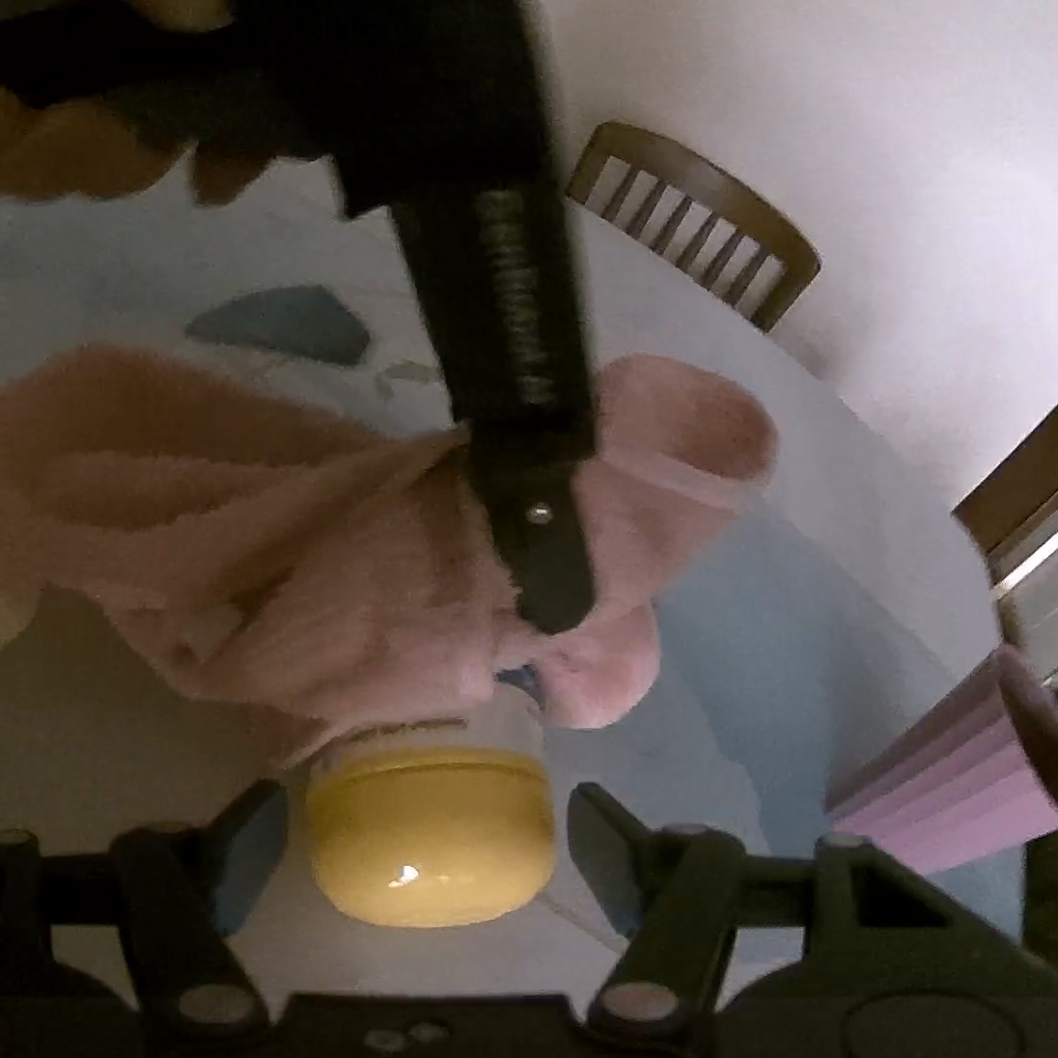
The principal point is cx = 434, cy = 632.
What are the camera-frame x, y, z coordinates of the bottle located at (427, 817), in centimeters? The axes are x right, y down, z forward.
(0.0, 3.2, 12.0)

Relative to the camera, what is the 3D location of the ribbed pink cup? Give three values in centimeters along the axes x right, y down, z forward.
(19.7, 5.3, 19.8)

